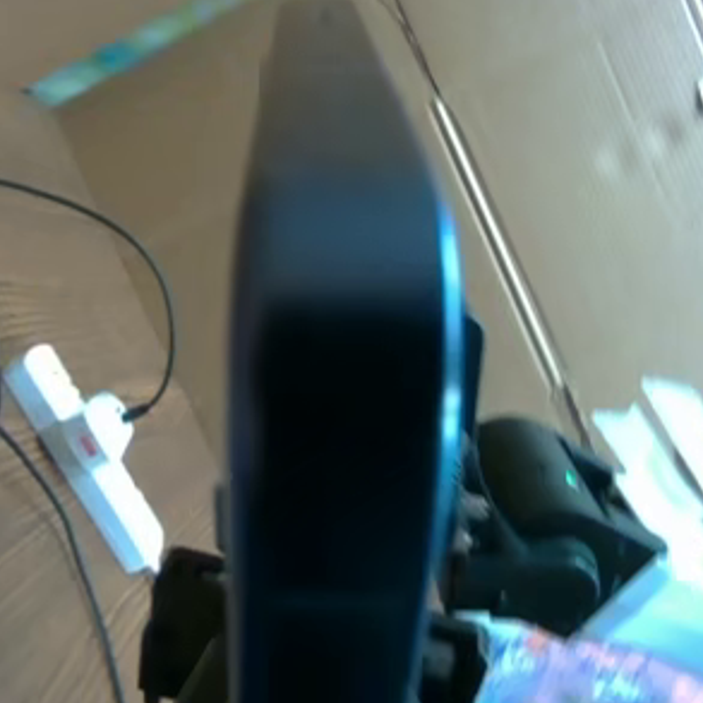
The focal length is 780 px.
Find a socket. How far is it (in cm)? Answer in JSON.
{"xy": [82, 454], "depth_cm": 61.7}
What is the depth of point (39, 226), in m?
0.807
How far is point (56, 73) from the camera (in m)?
0.948
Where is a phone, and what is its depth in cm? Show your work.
Position in the image: (341, 377)
Edge pixels: (228, 413), (459, 418)
Size in the image = √((459 - 228)² + (418 - 413)²) = 231 px
Real size ≈ 1.3 cm
Distance = focal length · real size / size in the image = 780 · 1.3 / 231 = 4.4 cm
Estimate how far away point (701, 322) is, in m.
0.931
